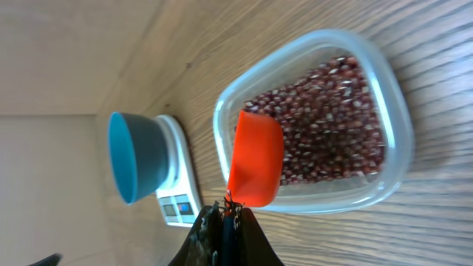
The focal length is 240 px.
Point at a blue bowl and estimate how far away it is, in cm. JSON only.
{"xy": [137, 142], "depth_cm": 37.1}
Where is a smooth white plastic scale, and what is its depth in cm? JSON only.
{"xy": [178, 191], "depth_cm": 44.1}
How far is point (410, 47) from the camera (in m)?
0.172
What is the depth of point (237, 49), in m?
0.315
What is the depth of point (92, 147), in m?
1.067
